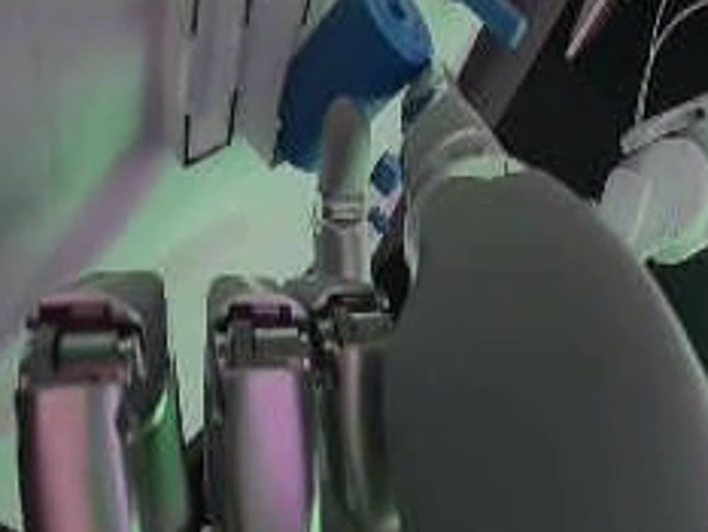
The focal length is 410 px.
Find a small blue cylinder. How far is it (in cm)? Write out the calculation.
Location: (372, 41)
Edge pixels: (280, 133), (411, 1)
Apparent size = sqrt((411 - 280)**2 + (133 - 1)**2) = 186 px
Real size ~ 5.7 cm
Depth = focal length * real size / apparent size = 410 * 5.7 / 186 = 12.6 cm
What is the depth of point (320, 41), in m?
0.119
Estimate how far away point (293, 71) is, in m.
0.126
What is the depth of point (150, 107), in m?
0.104
